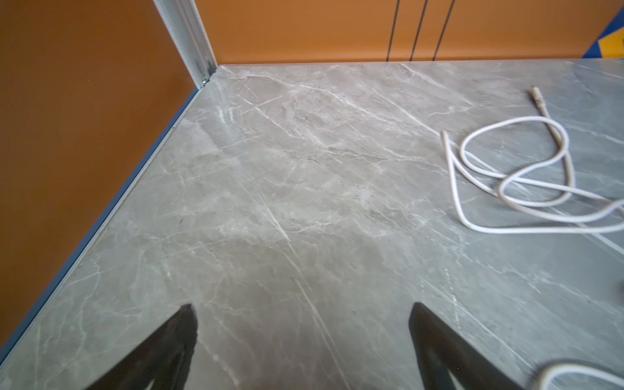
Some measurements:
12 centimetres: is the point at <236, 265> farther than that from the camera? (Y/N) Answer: Y
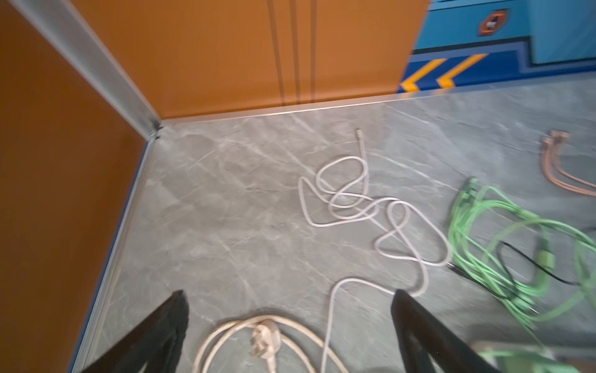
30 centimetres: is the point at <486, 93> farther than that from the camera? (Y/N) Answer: Y
